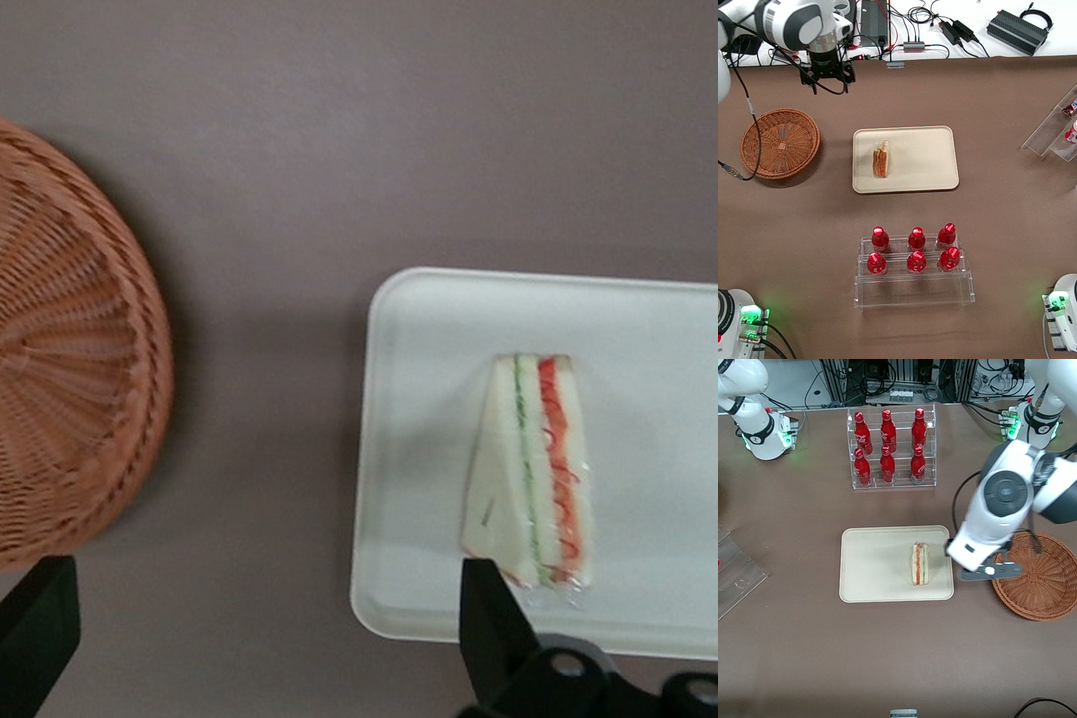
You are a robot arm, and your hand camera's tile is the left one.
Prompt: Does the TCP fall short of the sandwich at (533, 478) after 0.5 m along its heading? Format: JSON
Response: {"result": false}

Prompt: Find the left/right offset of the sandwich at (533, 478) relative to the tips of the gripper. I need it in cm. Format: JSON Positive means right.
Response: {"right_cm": 13.4}

